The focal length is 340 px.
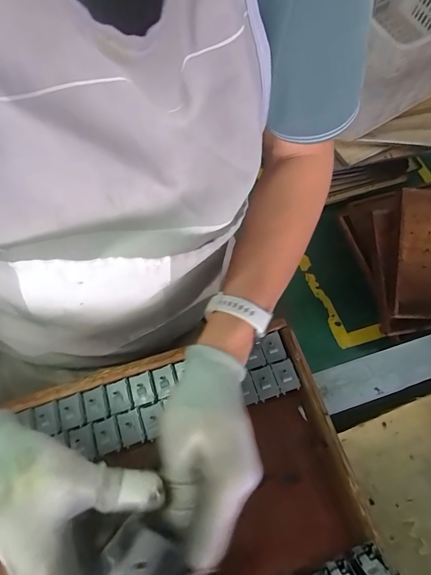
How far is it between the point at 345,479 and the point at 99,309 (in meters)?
0.27

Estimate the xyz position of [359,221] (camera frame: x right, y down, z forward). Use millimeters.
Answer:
(488, -222, 1130)

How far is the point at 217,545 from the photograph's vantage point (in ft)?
0.68

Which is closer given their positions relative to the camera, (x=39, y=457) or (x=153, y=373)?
(x=39, y=457)

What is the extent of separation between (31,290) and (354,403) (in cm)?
35.0

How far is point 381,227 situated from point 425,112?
15.68 inches

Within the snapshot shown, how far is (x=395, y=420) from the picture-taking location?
376 mm

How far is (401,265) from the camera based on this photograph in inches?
41.46

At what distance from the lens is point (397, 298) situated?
1016mm

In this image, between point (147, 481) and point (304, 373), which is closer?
point (147, 481)

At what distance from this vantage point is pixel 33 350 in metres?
0.34

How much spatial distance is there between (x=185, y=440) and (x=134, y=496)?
1.82 inches

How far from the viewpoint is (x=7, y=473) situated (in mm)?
205

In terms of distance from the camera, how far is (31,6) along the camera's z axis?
0.13m

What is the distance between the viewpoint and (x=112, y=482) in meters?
0.22

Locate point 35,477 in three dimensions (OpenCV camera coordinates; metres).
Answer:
(-0.110, 0.116, 0.204)

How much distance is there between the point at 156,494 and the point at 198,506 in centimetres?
2.9

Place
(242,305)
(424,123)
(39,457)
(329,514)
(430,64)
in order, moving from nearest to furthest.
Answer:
(39,457) → (242,305) → (329,514) → (430,64) → (424,123)

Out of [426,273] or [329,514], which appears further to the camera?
[426,273]

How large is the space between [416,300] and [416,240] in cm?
19.1

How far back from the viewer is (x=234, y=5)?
0.574ft

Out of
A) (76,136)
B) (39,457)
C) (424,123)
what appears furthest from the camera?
(424,123)

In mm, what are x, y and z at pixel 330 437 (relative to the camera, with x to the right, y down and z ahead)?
(110, 143, 320)
